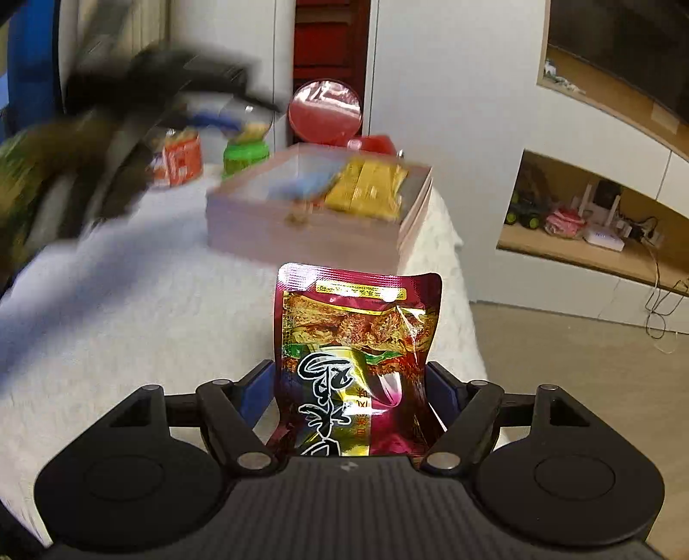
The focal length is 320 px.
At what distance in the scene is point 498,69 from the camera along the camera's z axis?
61.1cm

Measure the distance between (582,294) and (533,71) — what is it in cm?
81.6

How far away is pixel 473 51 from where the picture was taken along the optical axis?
23.40 inches

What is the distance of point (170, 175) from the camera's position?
1.490 feet

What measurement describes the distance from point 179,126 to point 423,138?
0.703 meters

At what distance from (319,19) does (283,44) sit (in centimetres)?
39.7

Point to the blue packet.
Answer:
(301, 185)

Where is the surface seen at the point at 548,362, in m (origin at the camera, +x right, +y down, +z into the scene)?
(0.674, 0.240, 0.909)

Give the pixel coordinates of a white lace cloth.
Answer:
(128, 301)

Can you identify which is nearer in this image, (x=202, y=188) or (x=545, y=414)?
(x=545, y=414)

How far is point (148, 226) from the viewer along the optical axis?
0.372 metres

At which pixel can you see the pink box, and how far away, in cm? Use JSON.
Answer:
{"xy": [301, 234], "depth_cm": 27.2}

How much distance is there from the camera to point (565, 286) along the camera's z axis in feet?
3.222

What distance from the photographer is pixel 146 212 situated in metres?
0.405

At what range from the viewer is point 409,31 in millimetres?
598

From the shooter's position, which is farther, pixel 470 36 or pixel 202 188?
pixel 470 36

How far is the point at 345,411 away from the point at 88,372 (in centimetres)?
22.4

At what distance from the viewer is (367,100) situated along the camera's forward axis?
742 millimetres

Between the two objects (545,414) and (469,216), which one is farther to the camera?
(469,216)

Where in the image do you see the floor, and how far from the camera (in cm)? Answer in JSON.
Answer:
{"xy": [581, 387], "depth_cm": 82.4}

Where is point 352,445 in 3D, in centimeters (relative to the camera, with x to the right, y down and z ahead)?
(0.2, 5.8, 11.0)
